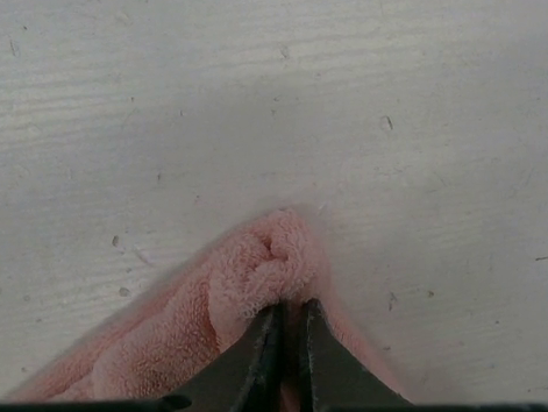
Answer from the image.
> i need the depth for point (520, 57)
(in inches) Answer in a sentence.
Seen from the camera, point (520, 57) lies at a depth of 5.9 in.
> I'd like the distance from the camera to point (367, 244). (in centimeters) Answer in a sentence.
Measured from the camera, point (367, 244) is 16.2 cm away.
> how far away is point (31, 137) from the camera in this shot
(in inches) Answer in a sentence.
The estimated depth of point (31, 137) from the camera is 6.1 in.
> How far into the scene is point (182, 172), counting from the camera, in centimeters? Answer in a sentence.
From the lens, point (182, 172) is about 15.6 cm away.
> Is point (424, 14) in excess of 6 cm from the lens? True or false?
True
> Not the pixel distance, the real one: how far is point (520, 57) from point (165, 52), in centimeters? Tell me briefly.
Straight-line distance, point (520, 57) to point (165, 52): 11.8 cm.
